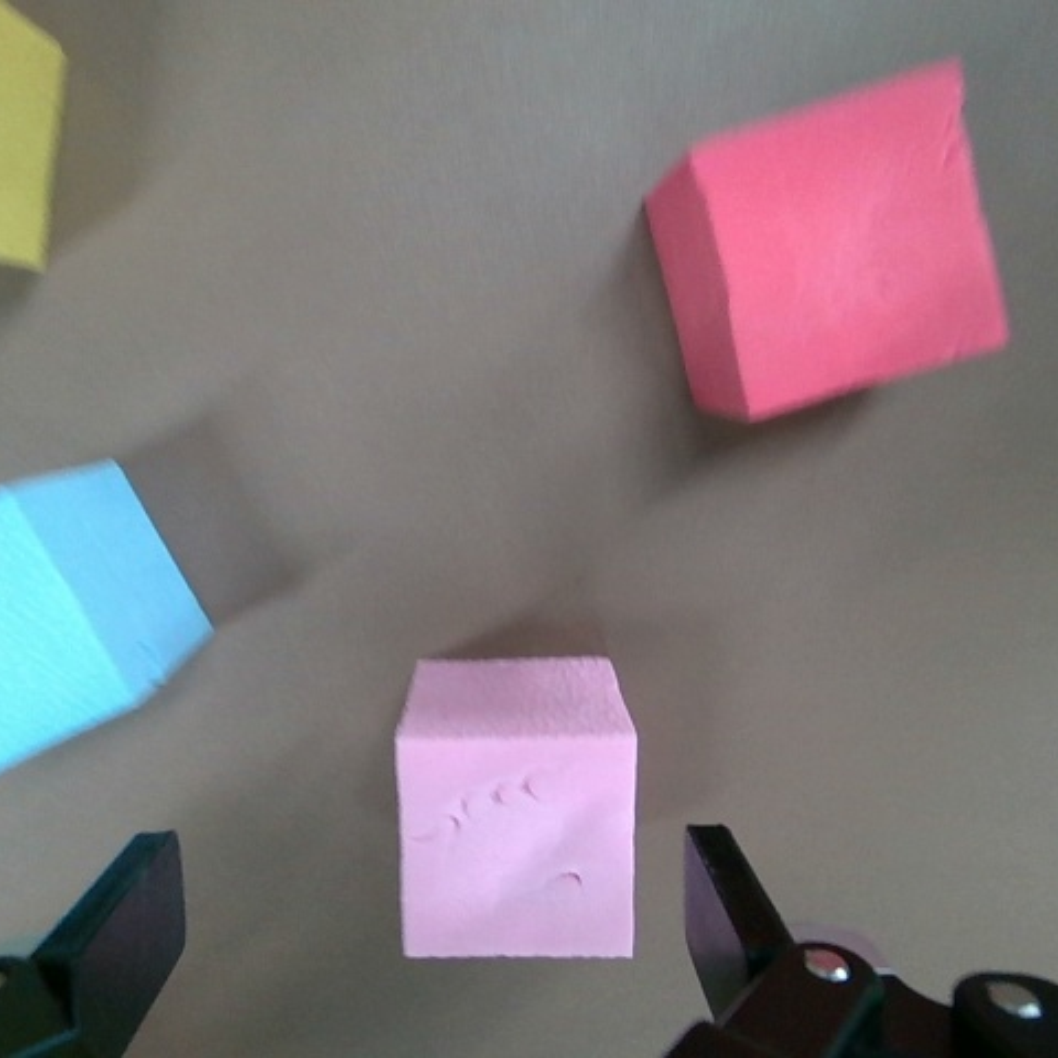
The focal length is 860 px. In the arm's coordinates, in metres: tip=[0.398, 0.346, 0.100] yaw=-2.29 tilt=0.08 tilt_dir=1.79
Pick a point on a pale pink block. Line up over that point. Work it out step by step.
Pale pink block: pixel (519, 810)
Spot straight below the gripper: (452, 745)
Error right in the image ≈ 0.017 m
Error up in the image ≈ -0.016 m
Image right, in the arm's axes = (cos(yaw), sin(yaw)) = (cos(-2.29), sin(-2.29)) = (-0.659, -0.752)
Image up, in the arm's axes = (-sin(yaw), cos(yaw)) = (0.752, -0.659)
Move = error right · image right + error up · image up = 0.017 · (-0.659, -0.752) + (-0.016) · (0.752, -0.659) = (-0.023, -0.002) m
Target = tip + move = (0.398, 0.346) + (-0.023, -0.002) = (0.375, 0.344) m
Distance to move = √((-0.023)² + (-0.002)²) = 0.023 m
Lined up before moving (within 0.02 m)? 0.023 ≥ 0.02, so no
